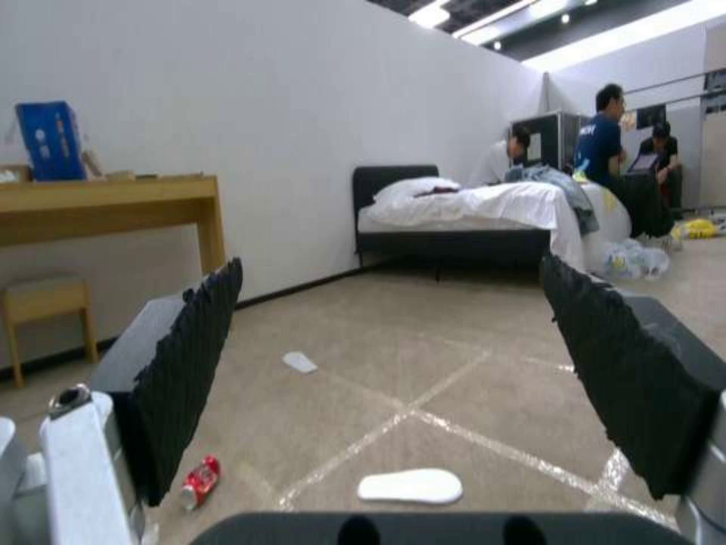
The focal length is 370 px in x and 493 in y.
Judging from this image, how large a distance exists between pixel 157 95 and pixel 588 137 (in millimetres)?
3392

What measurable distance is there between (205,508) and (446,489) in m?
0.630

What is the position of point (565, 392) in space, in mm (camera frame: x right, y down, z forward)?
(709, 319, 1283)

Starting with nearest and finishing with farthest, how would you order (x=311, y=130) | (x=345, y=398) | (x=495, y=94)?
(x=345, y=398), (x=311, y=130), (x=495, y=94)

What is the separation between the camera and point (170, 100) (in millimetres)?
2547

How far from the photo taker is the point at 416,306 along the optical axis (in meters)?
2.472

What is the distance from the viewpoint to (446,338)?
1.888m

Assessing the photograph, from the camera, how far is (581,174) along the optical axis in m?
3.155

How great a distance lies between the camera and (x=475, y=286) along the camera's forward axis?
2.795m

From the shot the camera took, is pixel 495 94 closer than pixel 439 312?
No

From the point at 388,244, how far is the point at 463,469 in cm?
253.7

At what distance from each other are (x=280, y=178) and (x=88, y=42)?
54.94 inches

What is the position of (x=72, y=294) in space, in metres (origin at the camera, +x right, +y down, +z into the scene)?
(-1.620, 0.096, 2.040)

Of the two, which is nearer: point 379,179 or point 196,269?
point 196,269

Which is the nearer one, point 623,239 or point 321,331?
point 321,331

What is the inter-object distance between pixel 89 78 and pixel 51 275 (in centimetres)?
92.3

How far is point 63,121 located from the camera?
1.854m

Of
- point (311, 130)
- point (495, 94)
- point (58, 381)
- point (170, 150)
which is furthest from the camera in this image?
point (495, 94)

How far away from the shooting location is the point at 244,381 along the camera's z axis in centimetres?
167.7

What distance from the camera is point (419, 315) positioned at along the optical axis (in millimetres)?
2289

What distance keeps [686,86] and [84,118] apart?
6632mm

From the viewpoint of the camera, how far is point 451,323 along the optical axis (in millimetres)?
2074

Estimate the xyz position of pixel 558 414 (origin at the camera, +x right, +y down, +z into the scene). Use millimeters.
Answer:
(623, 342, 1167)
